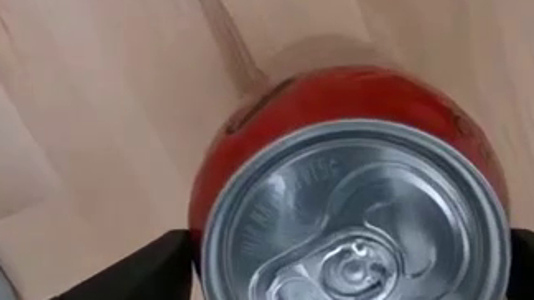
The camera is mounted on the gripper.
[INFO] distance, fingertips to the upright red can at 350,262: 0.013 m
